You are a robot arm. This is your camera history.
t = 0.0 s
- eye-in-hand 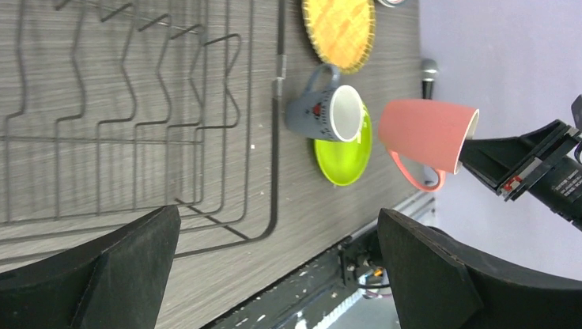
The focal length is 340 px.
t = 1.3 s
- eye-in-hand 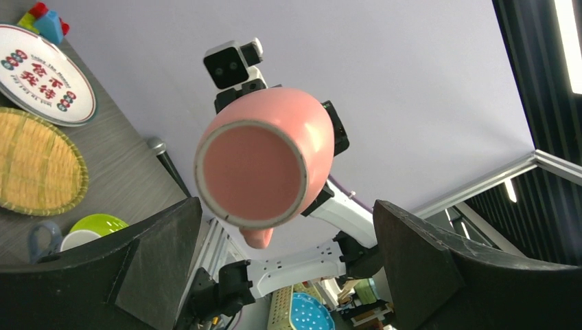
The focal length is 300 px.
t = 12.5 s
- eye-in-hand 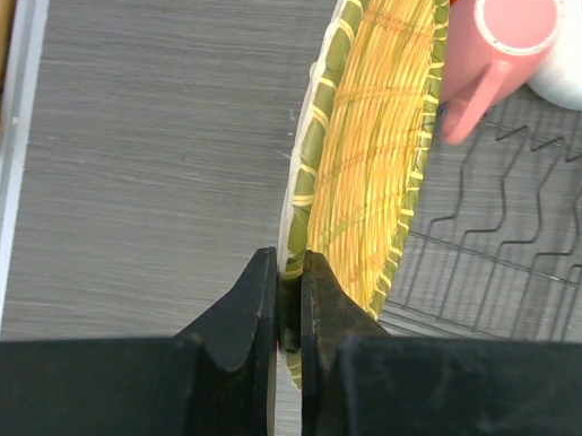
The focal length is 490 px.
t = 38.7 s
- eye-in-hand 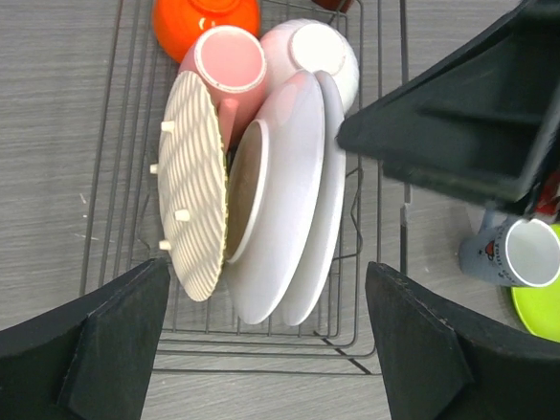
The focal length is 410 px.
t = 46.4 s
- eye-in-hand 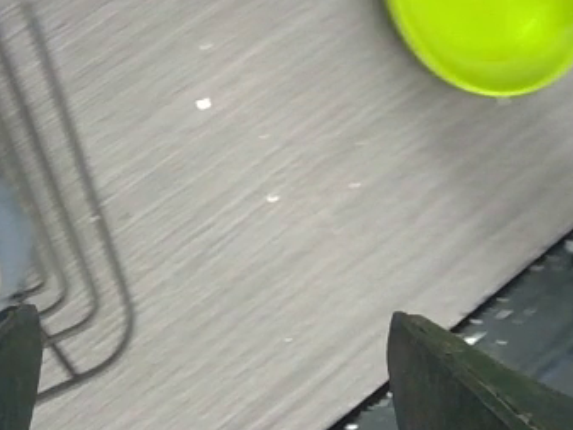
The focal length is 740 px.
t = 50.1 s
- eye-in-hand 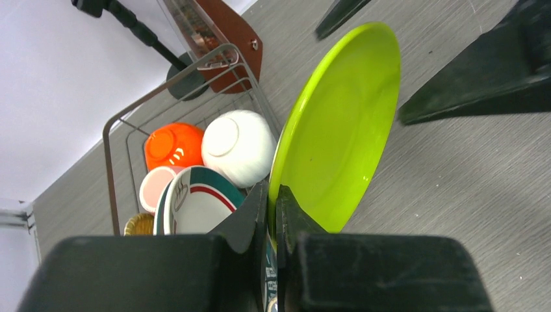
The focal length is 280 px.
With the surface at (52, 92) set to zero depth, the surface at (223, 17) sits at -93 millimetres.
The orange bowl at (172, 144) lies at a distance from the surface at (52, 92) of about 285 millimetres.
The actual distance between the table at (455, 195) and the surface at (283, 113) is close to 264 millimetres.
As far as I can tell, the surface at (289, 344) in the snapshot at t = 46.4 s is 406 millimetres from the camera.
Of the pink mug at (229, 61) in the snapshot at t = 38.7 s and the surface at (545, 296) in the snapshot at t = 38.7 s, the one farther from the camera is the surface at (545, 296) in the snapshot at t = 38.7 s.
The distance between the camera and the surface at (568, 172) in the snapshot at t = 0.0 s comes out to 372 millimetres.
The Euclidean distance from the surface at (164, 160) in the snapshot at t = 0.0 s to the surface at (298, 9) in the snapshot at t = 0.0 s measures 284 millimetres.
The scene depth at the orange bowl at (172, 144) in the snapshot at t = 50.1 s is 416 millimetres.
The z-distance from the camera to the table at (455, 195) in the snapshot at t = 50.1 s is 335 millimetres.
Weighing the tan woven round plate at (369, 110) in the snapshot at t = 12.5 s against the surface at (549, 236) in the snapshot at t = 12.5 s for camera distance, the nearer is the tan woven round plate at (369, 110) in the snapshot at t = 12.5 s.
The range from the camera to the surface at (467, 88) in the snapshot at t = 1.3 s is 776 millimetres.
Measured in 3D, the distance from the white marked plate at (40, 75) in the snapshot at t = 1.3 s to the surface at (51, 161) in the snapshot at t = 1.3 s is 186 millimetres.
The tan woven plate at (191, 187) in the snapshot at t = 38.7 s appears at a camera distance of 276 millimetres.
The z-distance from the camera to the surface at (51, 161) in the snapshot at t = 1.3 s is 480 millimetres.
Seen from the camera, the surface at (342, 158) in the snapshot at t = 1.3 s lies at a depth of 846 millimetres.
